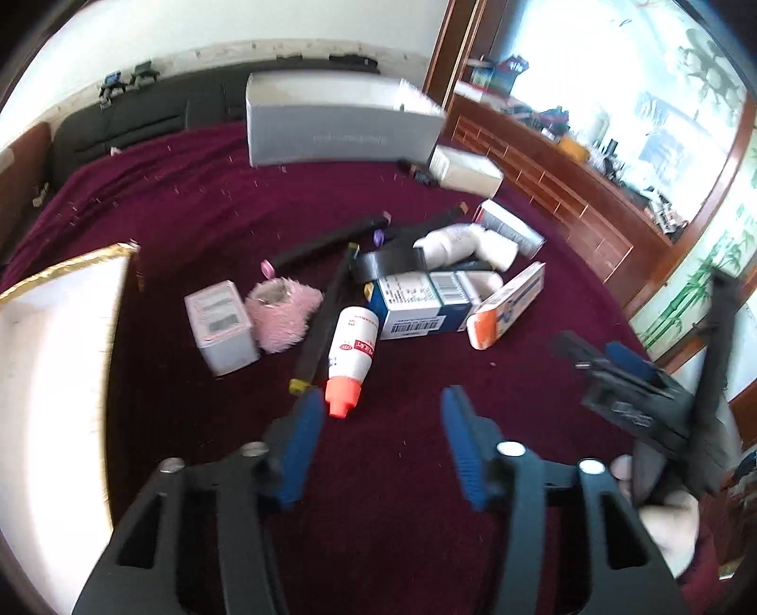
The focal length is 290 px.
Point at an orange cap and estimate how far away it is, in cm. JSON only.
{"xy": [343, 393], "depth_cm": 16.1}
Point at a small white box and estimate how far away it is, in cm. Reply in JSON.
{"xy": [219, 319], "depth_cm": 15.3}
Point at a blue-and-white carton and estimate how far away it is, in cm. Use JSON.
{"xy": [417, 308], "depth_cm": 19.1}
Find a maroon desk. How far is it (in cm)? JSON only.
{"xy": [388, 510], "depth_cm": 14.1}
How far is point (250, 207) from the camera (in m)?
0.28
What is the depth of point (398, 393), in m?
0.19
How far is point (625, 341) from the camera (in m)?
0.29
